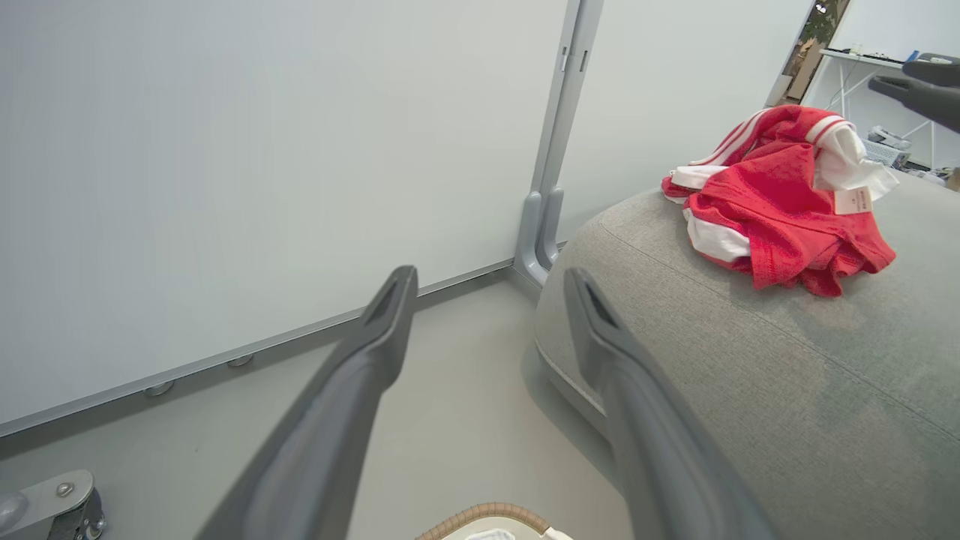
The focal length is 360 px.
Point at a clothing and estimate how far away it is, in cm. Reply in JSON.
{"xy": [780, 208], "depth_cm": 36.6}
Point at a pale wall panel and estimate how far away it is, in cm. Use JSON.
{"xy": [264, 151], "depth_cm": 42.8}
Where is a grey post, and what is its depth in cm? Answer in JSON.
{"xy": [550, 195], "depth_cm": 78.9}
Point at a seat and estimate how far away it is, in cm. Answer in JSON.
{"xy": [749, 375], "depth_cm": 33.6}
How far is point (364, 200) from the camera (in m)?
0.541
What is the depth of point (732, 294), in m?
0.363
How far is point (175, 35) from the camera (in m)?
0.329
